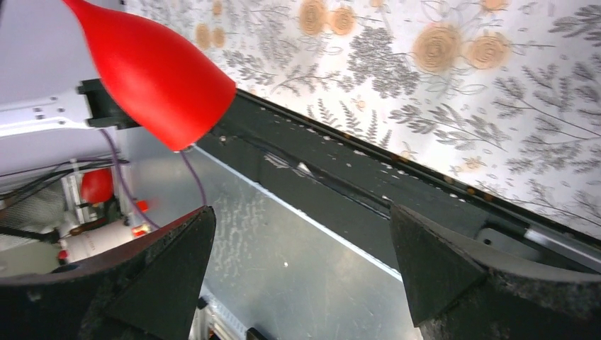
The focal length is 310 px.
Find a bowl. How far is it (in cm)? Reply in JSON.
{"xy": [152, 71], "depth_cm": 21.9}
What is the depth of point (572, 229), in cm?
25.1
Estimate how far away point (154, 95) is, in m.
0.22
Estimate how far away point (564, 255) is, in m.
0.26
